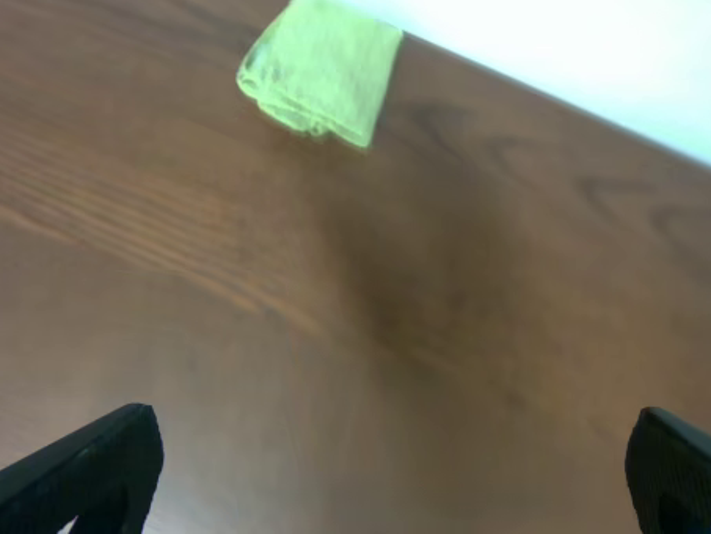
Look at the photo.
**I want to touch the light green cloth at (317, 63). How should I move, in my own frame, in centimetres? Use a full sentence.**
Measured from the fingertips in the gripper frame, the light green cloth at (317, 63) lies 6.8 centimetres to the left, 2.1 centimetres up and 43.3 centimetres forward.

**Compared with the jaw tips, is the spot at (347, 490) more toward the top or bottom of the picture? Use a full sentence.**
The spot at (347, 490) is closer to the bottom edge than the jaw tips.

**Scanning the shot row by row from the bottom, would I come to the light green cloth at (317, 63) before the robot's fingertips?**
No.

